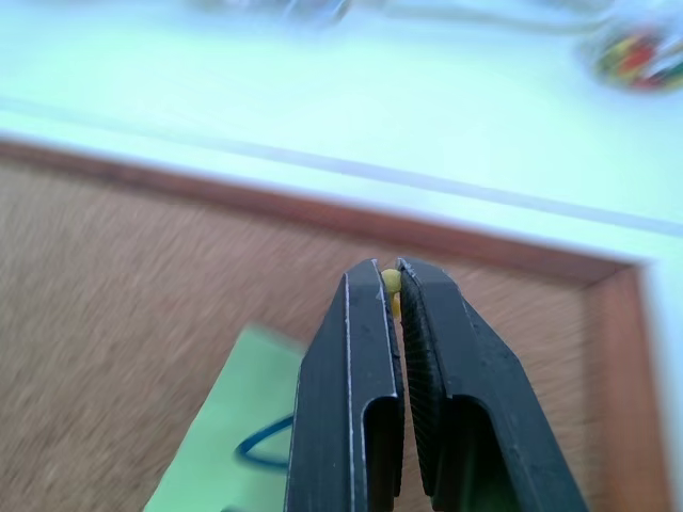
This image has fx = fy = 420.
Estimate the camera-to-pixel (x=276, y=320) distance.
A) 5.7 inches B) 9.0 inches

A

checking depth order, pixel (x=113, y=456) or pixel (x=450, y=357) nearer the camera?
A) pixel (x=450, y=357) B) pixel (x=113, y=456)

A

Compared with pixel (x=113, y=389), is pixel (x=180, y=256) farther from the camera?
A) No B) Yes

B

